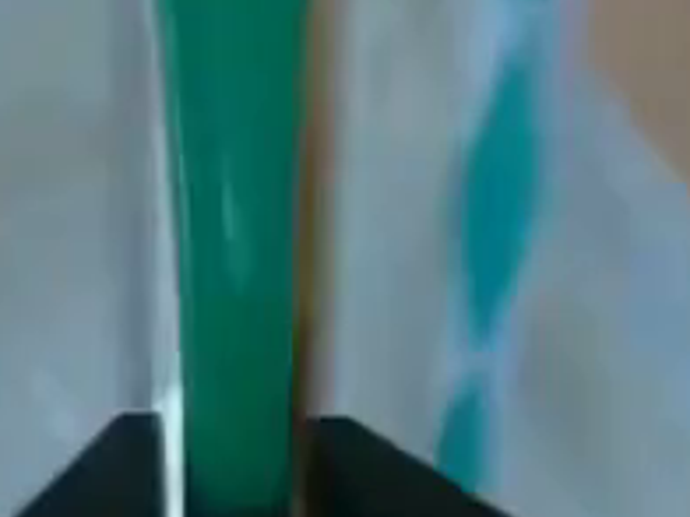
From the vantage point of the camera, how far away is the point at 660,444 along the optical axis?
169 millimetres

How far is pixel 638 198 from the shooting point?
18.3cm

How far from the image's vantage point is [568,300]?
0.177 meters

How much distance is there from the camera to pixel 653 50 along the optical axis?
19.2 cm

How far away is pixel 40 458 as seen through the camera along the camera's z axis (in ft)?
0.552

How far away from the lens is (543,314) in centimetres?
17.7

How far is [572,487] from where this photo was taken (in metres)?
0.167

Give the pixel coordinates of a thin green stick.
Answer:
(230, 43)

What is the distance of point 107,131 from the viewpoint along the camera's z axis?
0.186 metres
